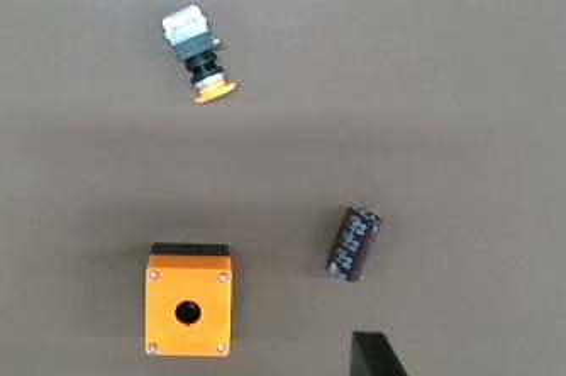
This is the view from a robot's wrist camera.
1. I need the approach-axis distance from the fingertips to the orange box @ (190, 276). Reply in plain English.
In the pointing direction, the distance still to close between the jaws and the orange box @ (190, 276) is 0.371 m.
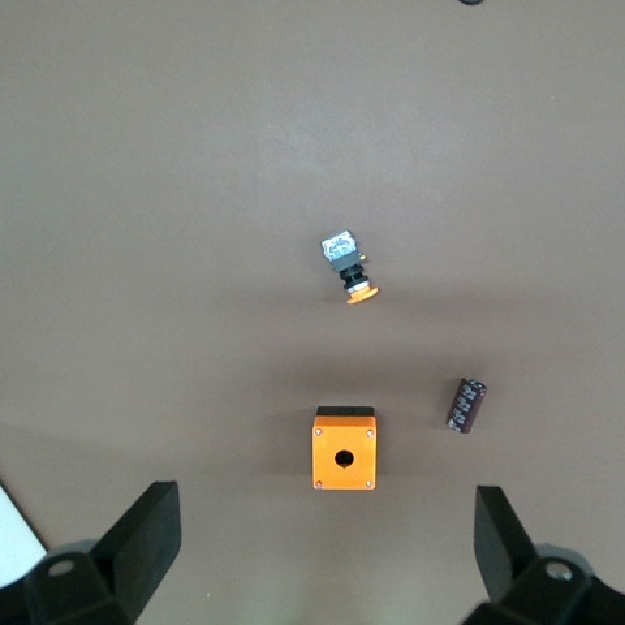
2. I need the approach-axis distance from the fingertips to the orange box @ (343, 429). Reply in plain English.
In the pointing direction, the distance still to close between the jaws and the orange box @ (343, 429) is 0.396 m.
